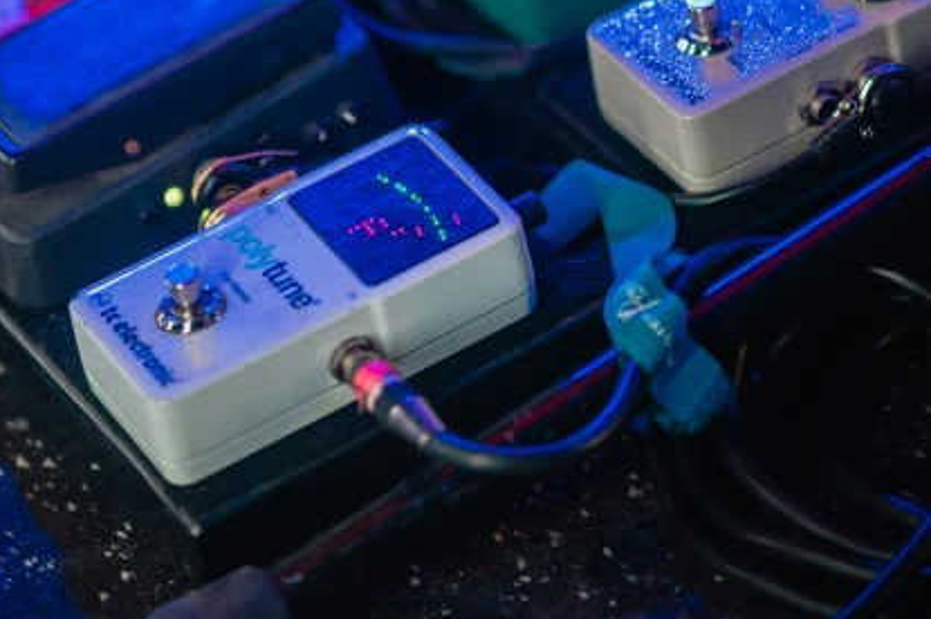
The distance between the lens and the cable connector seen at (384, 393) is 36.0 inches.
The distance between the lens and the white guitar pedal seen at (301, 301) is 36.5 inches.
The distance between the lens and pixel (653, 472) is 37.5 inches.
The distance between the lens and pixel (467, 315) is 37.1 inches.
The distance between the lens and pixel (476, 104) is 41.4 inches.
